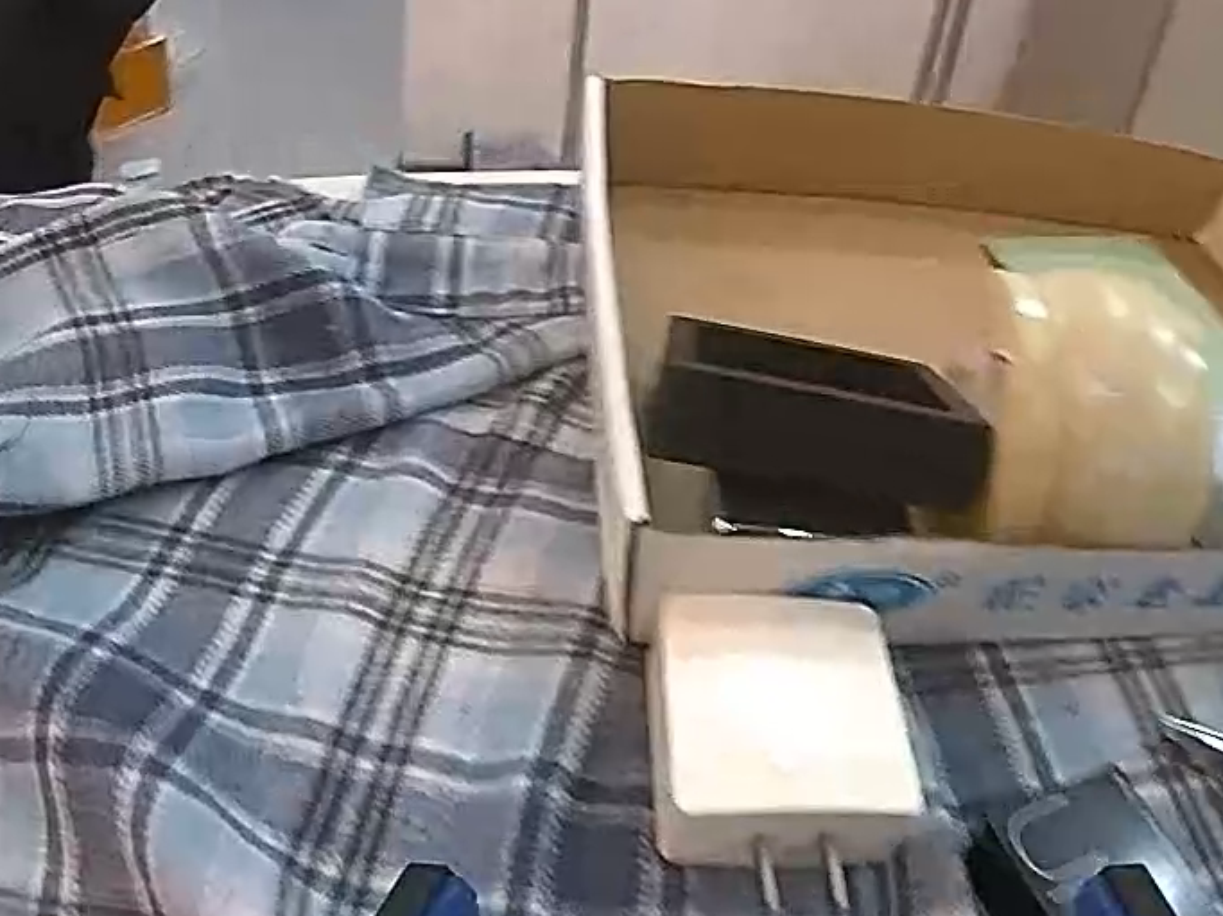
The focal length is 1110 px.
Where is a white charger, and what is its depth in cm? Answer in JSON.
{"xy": [782, 755], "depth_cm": 19.4}
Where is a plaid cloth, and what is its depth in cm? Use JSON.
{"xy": [115, 576], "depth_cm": 21.5}
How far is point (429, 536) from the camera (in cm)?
23.9
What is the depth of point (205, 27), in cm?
204.4
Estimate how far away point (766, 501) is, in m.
0.217
